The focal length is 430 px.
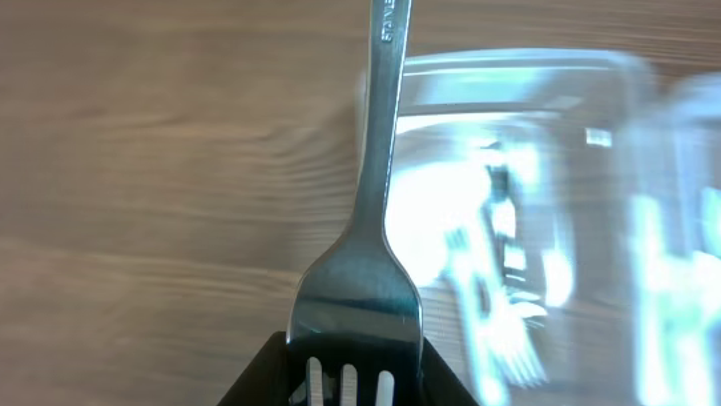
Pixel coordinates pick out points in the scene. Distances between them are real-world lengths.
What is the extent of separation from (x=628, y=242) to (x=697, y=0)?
0.236 m

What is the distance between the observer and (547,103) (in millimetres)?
361

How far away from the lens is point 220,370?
354 millimetres

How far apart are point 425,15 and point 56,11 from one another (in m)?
0.327

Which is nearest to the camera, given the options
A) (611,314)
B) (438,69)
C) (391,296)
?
(391,296)

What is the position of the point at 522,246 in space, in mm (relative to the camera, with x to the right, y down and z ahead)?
(138, 38, 372)

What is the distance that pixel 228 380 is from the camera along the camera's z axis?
35.4cm

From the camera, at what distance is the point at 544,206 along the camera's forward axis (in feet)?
1.232

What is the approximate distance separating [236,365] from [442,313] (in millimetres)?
176

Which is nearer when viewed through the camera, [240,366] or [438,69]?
[438,69]

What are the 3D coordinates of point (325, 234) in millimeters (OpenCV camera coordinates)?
(-30, 27, 367)

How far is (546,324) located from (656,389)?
0.108 m

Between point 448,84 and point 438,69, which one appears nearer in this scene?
point 438,69

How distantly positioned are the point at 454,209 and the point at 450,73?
0.409 feet

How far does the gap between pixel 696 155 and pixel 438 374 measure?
0.428 m

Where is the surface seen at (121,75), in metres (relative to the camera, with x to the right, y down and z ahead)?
(-0.209, -0.112, 0.371)

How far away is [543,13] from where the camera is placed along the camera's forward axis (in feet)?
1.279

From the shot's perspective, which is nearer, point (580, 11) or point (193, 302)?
point (193, 302)

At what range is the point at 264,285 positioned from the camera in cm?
36.1

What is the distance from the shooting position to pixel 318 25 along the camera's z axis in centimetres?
38.1

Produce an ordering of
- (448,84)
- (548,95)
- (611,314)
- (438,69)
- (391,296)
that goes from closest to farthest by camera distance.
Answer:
(391,296) → (438,69) → (448,84) → (548,95) → (611,314)

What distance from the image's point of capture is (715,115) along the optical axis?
387 mm

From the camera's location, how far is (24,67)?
368 millimetres
